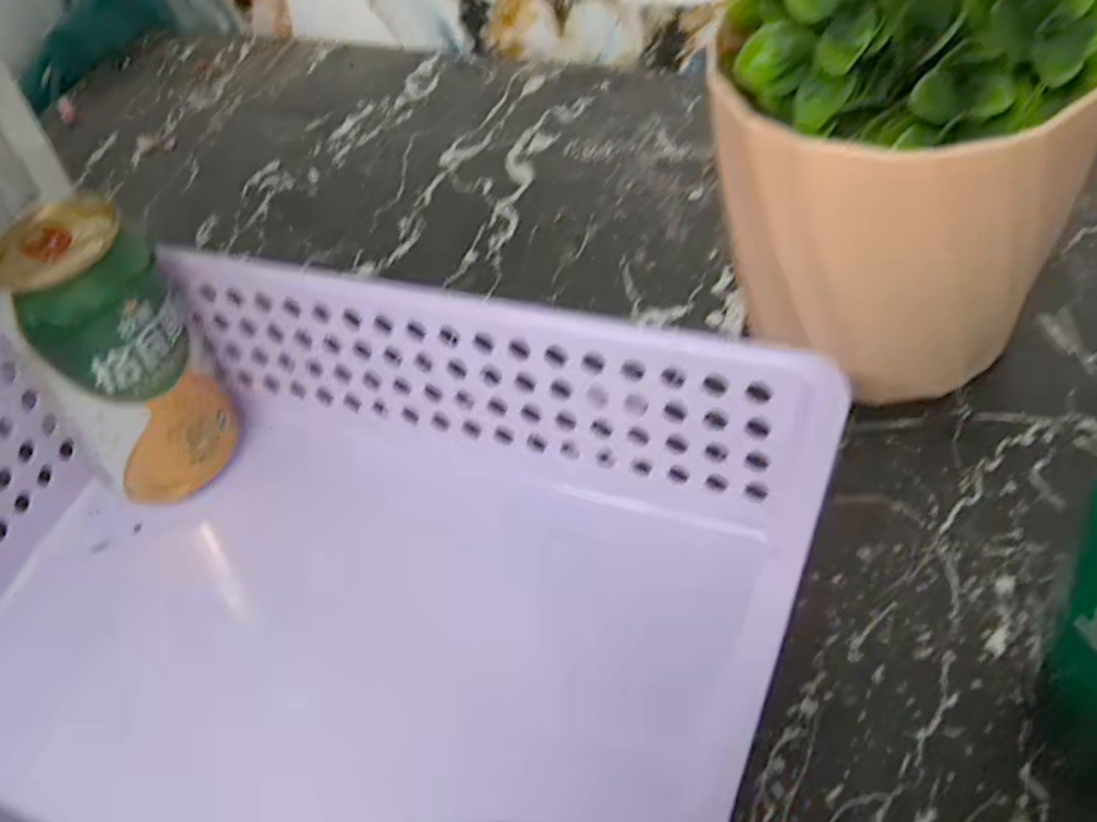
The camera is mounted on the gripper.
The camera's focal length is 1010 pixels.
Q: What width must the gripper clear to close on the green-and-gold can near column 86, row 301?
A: 0.061 meters
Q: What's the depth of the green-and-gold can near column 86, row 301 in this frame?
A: 0.380 meters
